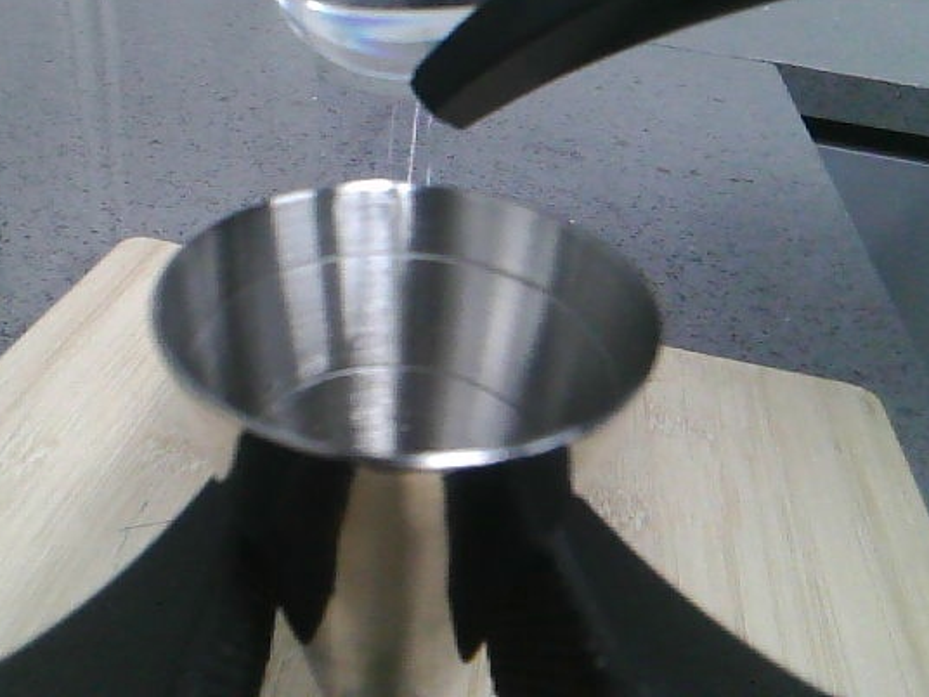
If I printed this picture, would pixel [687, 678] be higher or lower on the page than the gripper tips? lower
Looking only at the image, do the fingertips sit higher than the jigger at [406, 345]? no
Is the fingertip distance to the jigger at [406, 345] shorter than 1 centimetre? no
